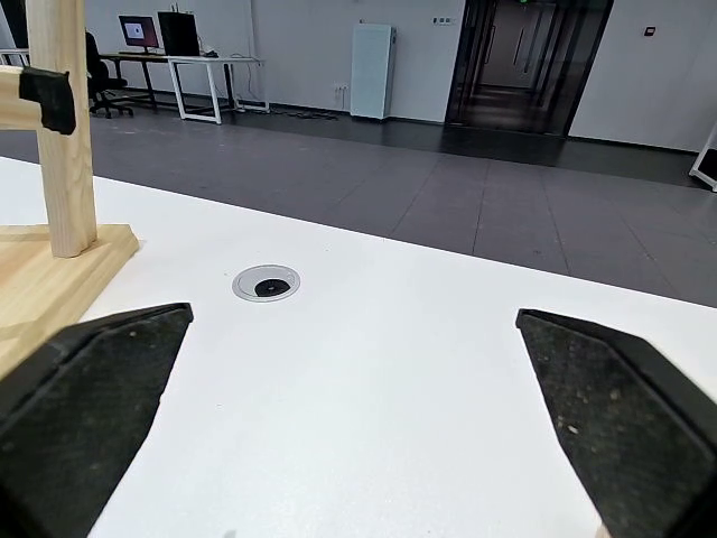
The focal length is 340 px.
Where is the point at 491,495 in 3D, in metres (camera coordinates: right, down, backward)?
(0.064, 0.098, -0.163)

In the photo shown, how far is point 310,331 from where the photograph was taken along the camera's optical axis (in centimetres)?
25.1

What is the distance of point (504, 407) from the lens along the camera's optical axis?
8.08 inches

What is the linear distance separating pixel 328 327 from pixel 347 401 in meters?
0.066

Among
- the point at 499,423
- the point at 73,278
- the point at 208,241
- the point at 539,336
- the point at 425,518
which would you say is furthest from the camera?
the point at 208,241

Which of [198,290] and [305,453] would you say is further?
[198,290]

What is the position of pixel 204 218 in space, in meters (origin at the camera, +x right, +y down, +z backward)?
(-0.180, -0.085, -0.403)

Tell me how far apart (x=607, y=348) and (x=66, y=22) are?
355 mm

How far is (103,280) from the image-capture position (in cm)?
28.4

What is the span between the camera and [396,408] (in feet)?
0.660

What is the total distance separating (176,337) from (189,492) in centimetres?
10.8

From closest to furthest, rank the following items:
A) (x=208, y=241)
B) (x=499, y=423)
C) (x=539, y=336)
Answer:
(x=539, y=336) < (x=499, y=423) < (x=208, y=241)

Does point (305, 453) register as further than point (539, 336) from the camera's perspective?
Yes

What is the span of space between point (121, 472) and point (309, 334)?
0.584 feet

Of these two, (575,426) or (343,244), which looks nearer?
(575,426)

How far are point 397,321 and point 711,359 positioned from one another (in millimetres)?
237

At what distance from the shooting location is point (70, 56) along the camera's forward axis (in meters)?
0.238

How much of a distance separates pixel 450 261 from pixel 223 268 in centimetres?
22.2

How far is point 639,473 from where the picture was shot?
57 mm

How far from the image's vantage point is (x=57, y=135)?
0.249 meters

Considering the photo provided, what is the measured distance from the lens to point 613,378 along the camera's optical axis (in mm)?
64

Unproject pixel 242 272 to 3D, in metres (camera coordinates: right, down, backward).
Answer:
(-0.105, -0.016, -0.311)

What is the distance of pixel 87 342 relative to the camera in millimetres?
61
